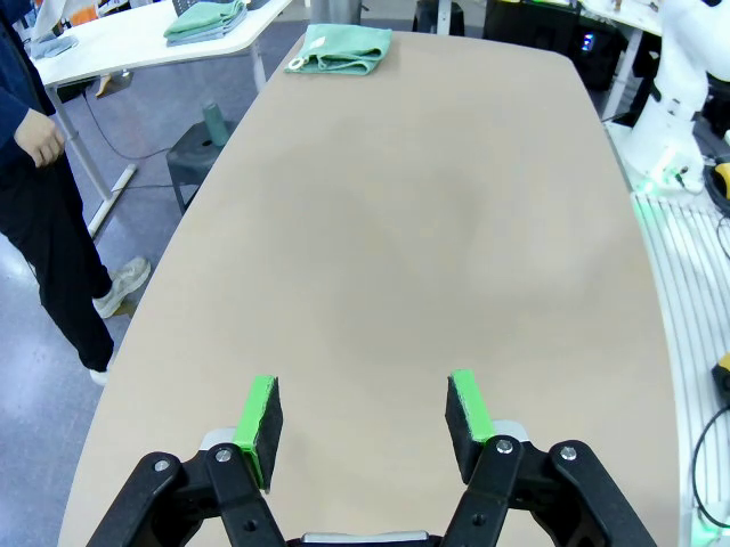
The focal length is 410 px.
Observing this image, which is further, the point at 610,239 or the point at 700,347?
the point at 700,347

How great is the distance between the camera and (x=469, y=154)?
0.543 meters

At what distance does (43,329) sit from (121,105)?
5.946 feet

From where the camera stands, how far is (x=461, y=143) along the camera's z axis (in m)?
0.557

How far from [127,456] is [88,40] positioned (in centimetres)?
146.5

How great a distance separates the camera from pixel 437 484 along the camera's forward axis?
31.4cm

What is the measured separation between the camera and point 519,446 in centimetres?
9.5

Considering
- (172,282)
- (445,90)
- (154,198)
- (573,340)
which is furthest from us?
(154,198)

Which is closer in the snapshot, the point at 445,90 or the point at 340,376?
the point at 340,376

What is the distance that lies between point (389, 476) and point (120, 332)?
1462 mm

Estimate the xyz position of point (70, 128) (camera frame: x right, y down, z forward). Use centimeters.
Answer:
(-130.9, -68.6, 143.0)

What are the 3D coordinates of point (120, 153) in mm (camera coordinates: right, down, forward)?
(-1428, -755, 2066)

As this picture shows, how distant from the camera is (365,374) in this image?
0.374m

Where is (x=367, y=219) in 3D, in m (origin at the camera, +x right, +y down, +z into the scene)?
(0.006, -0.072, 0.479)

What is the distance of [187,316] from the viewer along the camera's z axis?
415 mm

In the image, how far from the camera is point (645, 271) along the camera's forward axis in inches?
16.72

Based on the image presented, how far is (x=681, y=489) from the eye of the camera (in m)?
0.391

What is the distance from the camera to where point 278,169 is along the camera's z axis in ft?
1.769

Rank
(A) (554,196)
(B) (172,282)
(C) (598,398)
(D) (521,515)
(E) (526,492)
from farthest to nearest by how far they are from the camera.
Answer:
1. (A) (554,196)
2. (B) (172,282)
3. (C) (598,398)
4. (D) (521,515)
5. (E) (526,492)

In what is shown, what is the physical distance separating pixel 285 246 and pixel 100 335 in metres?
1.062

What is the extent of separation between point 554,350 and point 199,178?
1.270 m

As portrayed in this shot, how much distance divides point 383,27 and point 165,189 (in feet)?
6.657

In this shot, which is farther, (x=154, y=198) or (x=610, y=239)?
(x=154, y=198)
